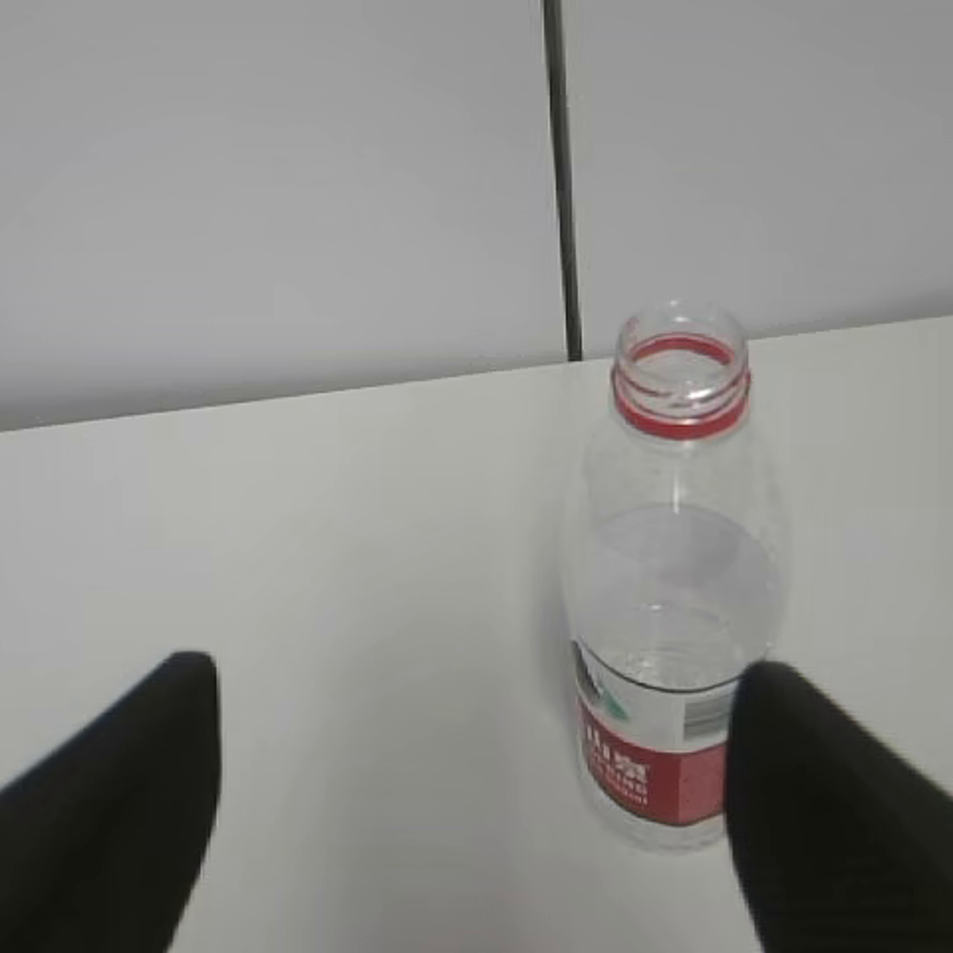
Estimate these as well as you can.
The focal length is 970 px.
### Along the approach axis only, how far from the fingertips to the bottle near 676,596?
118mm

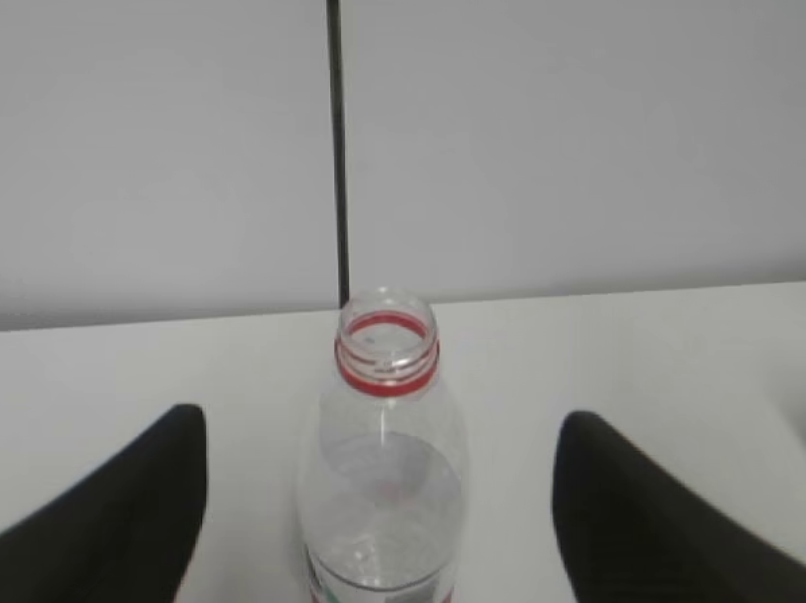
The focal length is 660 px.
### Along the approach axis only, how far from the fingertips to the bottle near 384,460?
71mm

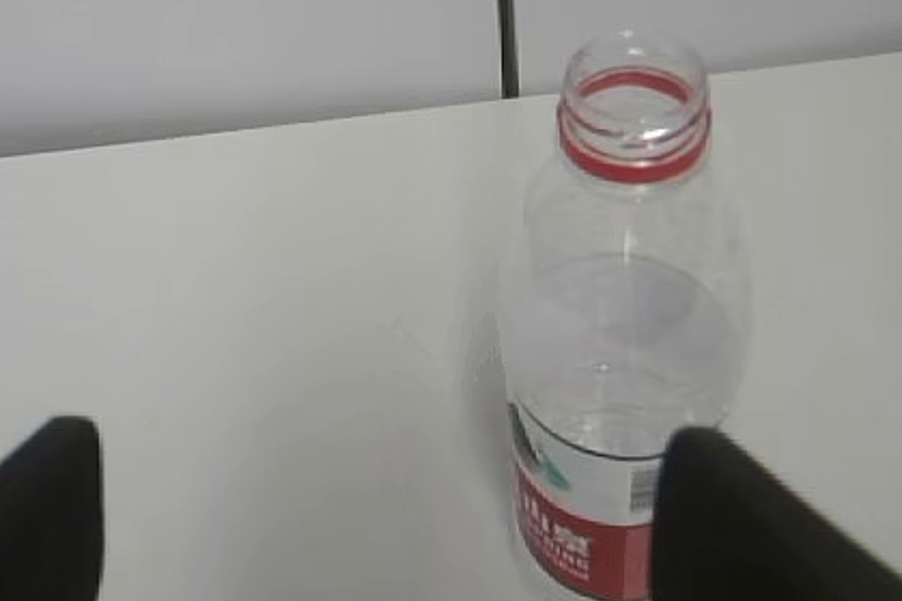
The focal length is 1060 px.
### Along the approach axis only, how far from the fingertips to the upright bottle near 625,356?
117mm

